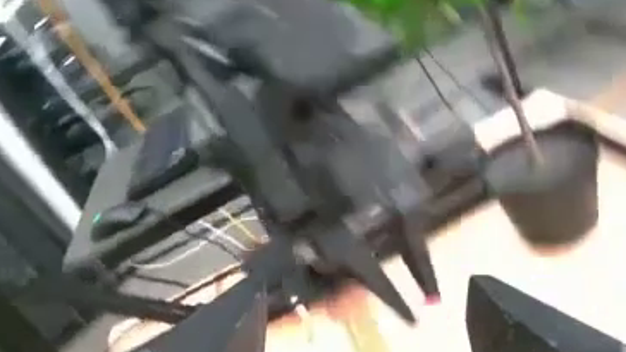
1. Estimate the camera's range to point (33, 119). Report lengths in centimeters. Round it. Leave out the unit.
345
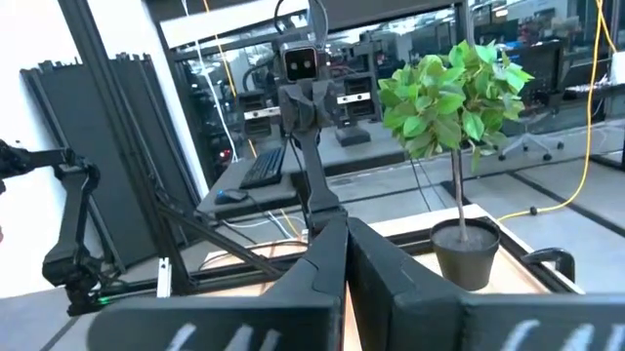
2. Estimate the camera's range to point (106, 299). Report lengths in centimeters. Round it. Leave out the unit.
75
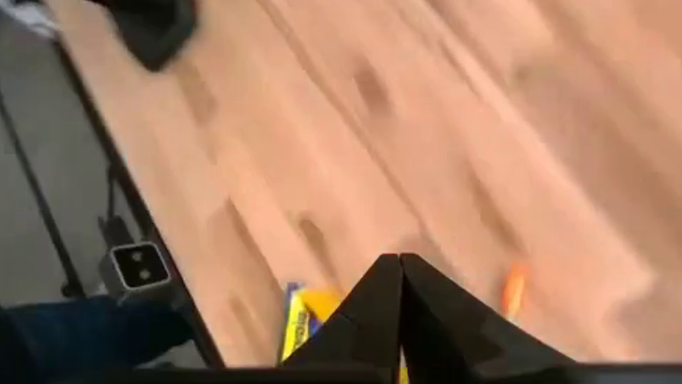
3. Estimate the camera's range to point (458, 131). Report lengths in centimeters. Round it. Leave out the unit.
28
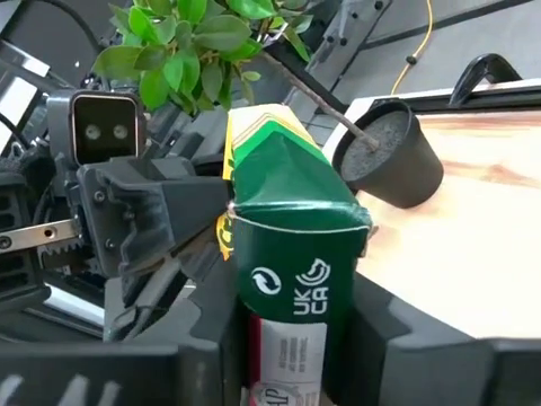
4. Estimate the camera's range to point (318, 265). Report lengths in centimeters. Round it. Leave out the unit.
7
